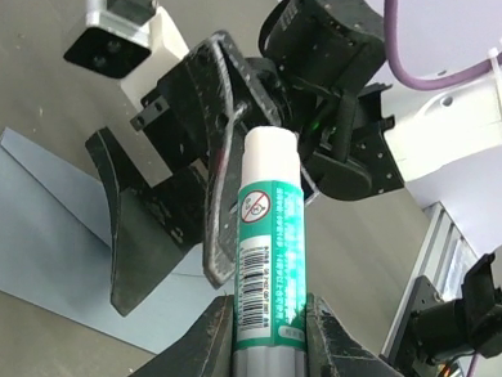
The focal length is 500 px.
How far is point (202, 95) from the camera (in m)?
0.261
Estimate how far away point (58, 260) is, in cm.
32.8
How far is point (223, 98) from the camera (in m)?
0.253
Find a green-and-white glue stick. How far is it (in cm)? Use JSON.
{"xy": [269, 375], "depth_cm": 11.6}
